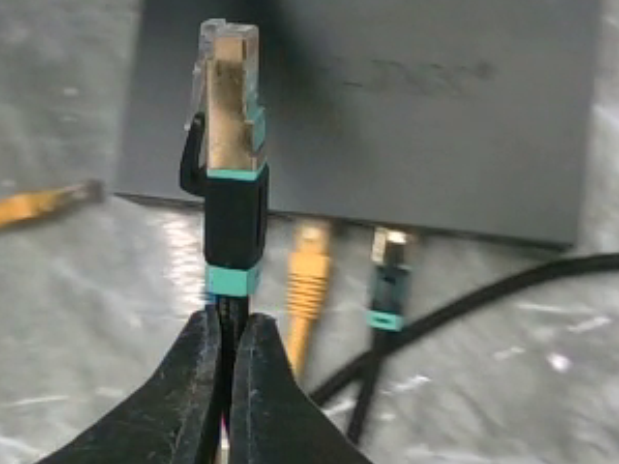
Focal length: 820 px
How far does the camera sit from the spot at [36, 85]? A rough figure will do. About 0.32 meters from the camera.
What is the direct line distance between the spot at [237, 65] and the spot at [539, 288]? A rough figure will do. Close to 0.19 meters.
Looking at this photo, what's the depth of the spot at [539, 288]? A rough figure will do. It's roughly 0.28 meters from the lens.
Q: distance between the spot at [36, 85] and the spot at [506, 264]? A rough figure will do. I'd say 0.19 meters.
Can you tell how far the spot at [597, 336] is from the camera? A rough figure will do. It's roughly 0.28 meters from the lens.
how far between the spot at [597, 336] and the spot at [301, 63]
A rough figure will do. 0.14 meters
